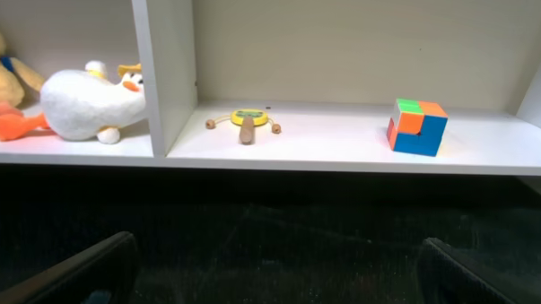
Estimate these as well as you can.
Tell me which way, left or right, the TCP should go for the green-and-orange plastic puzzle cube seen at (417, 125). Right
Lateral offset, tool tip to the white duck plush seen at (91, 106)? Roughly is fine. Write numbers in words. Left: one hundred ninety-four millimetres
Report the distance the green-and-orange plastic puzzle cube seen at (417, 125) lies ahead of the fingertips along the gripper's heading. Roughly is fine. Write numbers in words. Two hundred thirty-two millimetres
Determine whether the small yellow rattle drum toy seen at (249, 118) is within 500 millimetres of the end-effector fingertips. Yes
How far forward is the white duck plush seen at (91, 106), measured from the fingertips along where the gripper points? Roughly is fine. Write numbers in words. Two hundred five millimetres
